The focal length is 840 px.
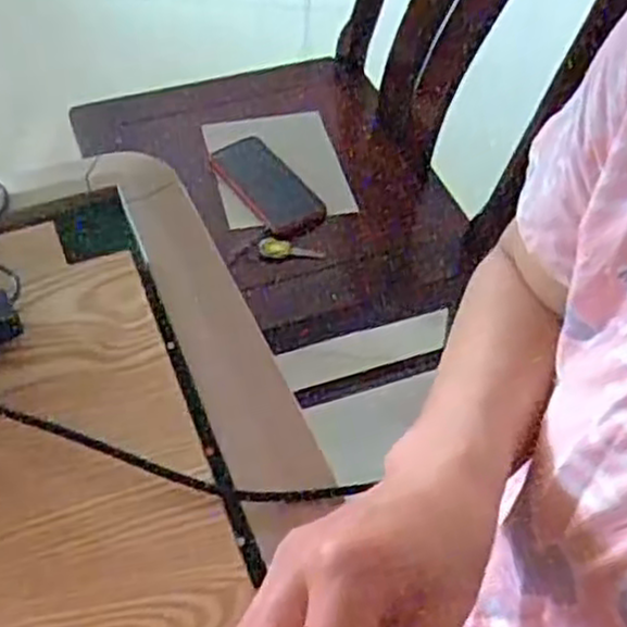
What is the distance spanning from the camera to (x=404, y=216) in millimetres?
1035

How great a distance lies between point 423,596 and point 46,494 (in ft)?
0.782

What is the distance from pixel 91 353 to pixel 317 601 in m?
0.271

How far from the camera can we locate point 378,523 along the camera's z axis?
29.7cm

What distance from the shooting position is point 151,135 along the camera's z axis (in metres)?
1.129

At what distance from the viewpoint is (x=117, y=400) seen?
0.489 m

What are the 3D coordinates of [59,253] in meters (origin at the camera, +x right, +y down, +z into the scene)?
(-0.169, -0.040, 0.546)

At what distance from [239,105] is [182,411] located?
777 mm

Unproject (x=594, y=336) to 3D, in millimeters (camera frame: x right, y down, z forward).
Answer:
(123, 10, 376)

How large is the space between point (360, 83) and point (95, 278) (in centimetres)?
74.6

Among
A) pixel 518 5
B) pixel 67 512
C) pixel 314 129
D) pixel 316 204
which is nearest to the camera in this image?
pixel 67 512

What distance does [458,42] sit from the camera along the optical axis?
1025mm

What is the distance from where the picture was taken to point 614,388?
0.335 m

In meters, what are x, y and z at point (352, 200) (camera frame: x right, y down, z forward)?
(0.051, -0.150, 1.109)

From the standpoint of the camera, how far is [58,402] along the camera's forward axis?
1.576 ft

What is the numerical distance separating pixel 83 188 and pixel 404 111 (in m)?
0.632

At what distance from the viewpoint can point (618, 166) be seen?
12.47 inches

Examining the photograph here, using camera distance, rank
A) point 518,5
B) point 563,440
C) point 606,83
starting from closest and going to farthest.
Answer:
point 606,83 → point 563,440 → point 518,5

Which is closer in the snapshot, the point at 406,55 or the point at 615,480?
the point at 615,480

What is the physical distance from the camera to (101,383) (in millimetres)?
493

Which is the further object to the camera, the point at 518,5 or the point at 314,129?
the point at 314,129

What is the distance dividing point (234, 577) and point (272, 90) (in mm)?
886

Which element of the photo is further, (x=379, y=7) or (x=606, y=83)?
(x=379, y=7)
